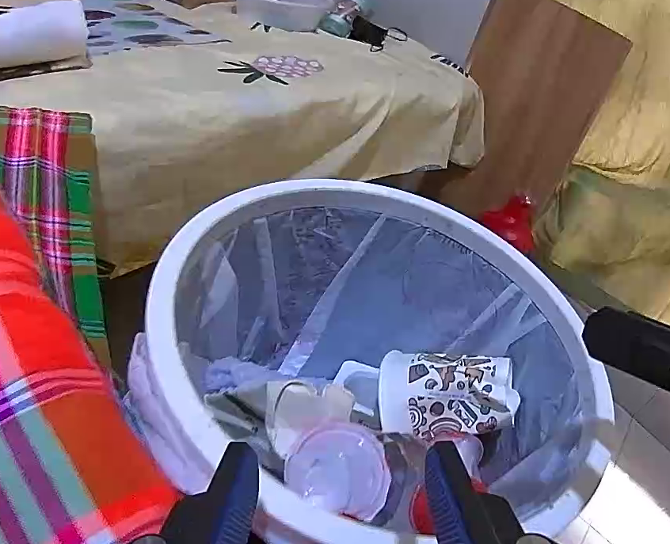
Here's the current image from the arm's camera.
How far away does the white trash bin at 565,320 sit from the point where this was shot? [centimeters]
27.0

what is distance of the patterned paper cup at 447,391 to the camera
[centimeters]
27.1

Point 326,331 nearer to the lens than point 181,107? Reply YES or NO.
YES

